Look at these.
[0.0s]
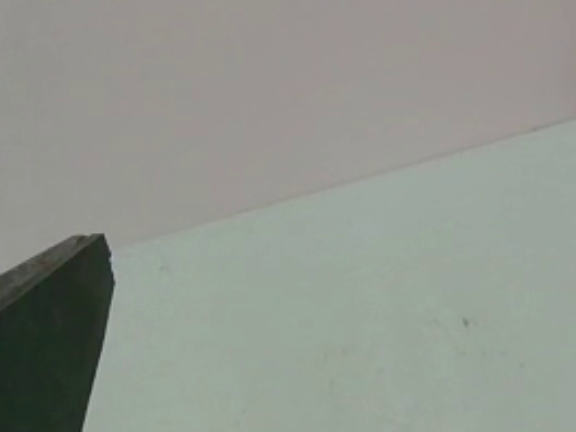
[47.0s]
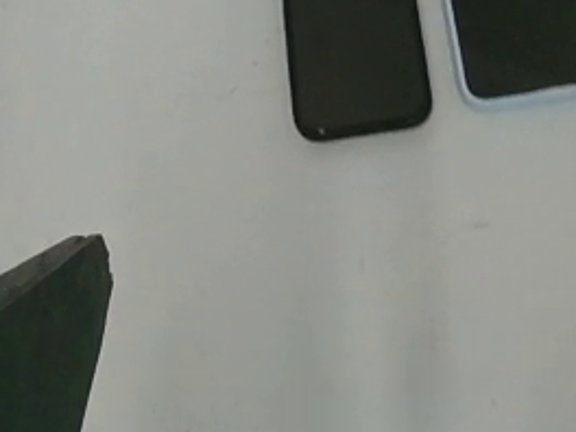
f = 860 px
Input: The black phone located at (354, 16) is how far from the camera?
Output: 47.0 cm.
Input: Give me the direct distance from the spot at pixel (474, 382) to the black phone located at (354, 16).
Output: 20.8 cm.
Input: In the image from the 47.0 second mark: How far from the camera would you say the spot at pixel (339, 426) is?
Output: 41.4 cm.
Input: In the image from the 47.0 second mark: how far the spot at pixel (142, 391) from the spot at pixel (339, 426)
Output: 10.0 cm.
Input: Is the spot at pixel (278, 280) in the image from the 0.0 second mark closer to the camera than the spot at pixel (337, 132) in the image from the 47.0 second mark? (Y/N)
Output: N.
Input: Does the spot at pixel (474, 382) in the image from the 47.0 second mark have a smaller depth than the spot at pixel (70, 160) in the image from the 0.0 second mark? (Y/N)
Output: Y.
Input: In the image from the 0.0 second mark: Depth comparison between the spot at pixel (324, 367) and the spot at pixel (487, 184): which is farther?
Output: The spot at pixel (487, 184).
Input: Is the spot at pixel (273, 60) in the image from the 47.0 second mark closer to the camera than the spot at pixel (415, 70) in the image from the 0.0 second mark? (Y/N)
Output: Y.
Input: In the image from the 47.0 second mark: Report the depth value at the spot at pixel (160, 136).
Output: 48.1 cm.
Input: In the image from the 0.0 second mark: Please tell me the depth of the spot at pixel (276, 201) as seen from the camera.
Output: 83.5 cm.
